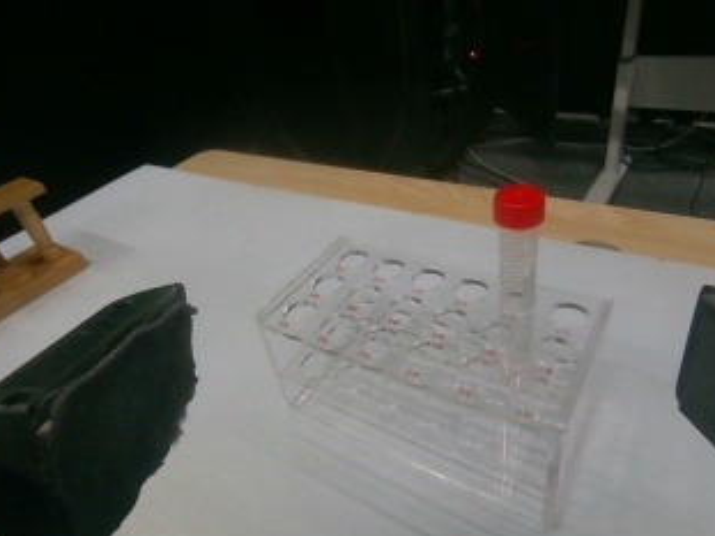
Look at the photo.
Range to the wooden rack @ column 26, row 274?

About 43.3 centimeters

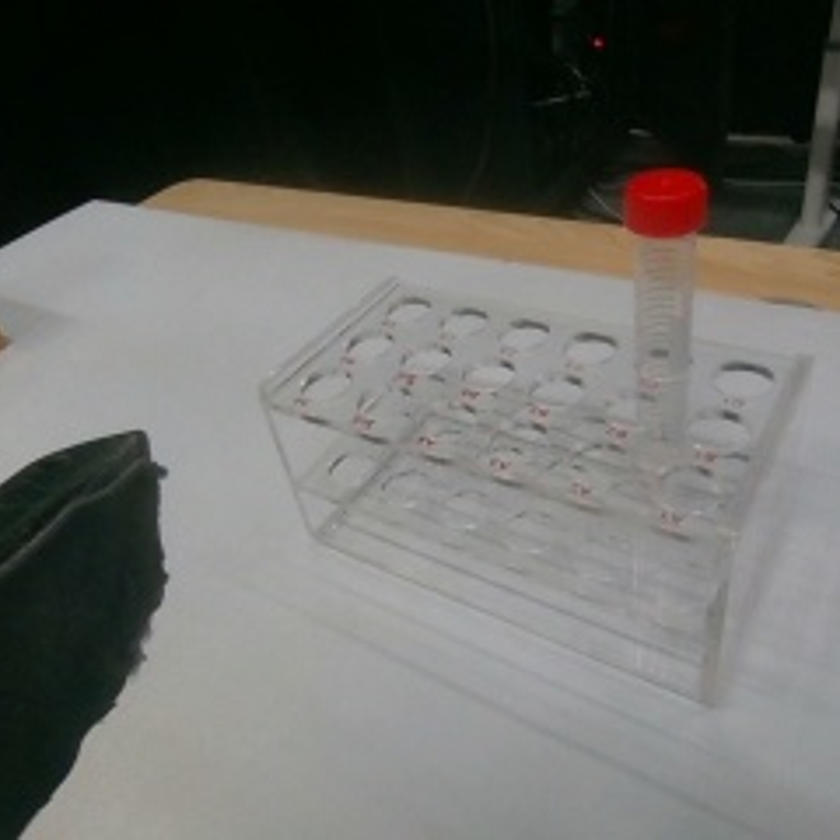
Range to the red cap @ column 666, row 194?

About 19.3 centimeters

